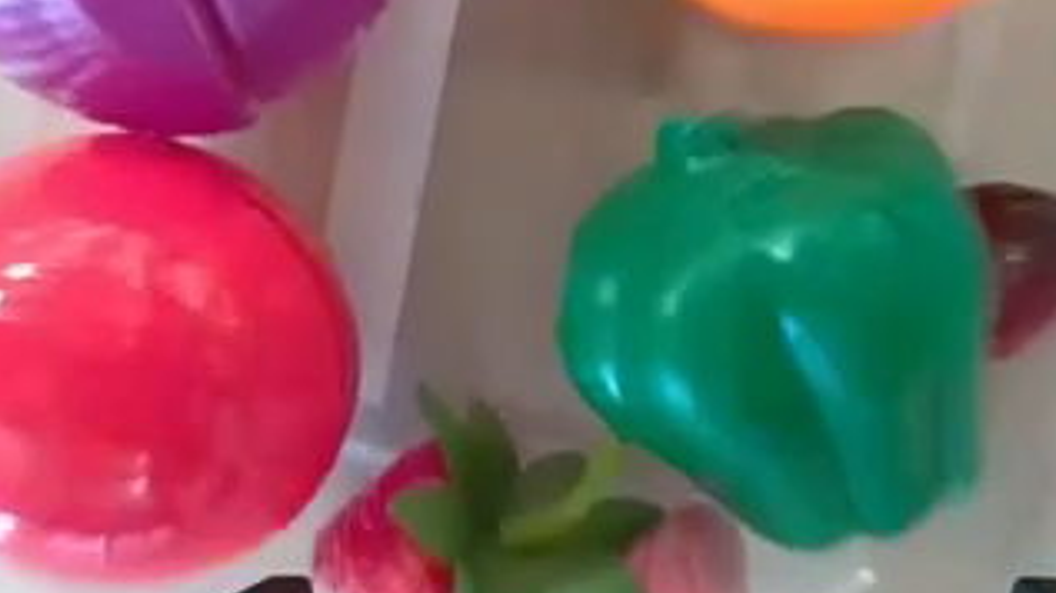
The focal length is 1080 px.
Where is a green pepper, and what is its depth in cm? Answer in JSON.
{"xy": [781, 321], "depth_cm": 10.5}
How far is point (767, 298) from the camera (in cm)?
10.5
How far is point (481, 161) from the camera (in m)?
0.14
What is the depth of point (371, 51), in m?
0.14
